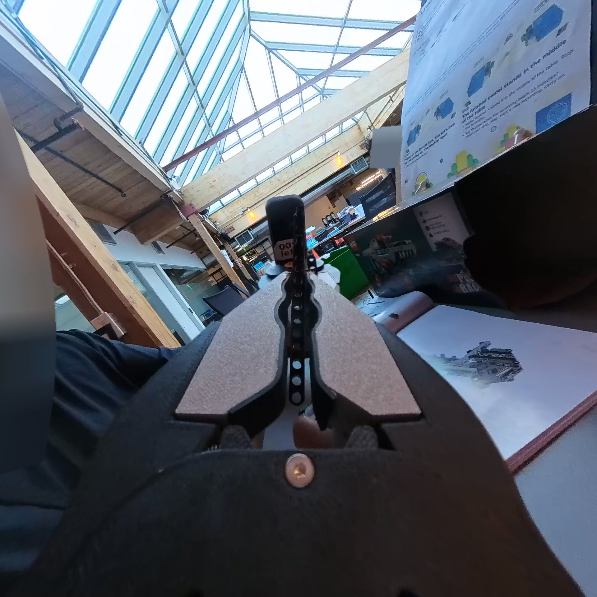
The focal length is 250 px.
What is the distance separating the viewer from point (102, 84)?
11.668 feet

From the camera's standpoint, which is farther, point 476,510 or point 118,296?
point 118,296

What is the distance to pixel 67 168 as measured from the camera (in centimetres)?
330.0

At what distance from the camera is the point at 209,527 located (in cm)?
4.2

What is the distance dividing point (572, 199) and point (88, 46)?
16.453 ft

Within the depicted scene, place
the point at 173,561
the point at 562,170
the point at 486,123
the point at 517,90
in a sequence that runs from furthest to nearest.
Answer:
1. the point at 486,123
2. the point at 517,90
3. the point at 562,170
4. the point at 173,561

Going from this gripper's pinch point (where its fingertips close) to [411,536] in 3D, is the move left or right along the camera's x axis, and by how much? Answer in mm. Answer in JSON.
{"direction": "right", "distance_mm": 19}

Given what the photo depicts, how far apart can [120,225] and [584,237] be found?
20.334ft

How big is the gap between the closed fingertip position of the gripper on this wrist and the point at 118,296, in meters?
1.19

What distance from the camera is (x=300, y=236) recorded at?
162mm

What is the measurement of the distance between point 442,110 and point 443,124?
0.067 feet

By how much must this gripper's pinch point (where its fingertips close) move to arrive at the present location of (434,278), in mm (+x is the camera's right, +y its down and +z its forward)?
(179, -13, 176)

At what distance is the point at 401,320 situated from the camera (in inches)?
13.39

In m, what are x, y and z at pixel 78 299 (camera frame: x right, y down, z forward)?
(-0.908, 0.004, 1.034)

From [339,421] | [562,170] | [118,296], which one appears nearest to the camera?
[339,421]

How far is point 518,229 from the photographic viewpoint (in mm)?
224

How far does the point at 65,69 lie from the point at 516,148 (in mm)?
4354

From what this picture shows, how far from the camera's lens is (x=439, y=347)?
0.27 m

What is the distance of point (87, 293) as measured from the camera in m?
1.02

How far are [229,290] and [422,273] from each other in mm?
1715

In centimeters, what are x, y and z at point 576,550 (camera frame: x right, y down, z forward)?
(11.7, 10.6, 10.6)

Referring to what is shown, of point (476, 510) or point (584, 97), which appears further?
point (584, 97)

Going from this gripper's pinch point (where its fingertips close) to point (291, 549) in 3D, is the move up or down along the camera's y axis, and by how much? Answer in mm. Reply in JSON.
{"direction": "down", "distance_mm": 54}

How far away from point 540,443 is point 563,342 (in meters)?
0.10

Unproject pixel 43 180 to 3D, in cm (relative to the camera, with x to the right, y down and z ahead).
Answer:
(-108.9, -50.6, 107.1)

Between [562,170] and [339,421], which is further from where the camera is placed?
[562,170]

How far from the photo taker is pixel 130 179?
422.1cm
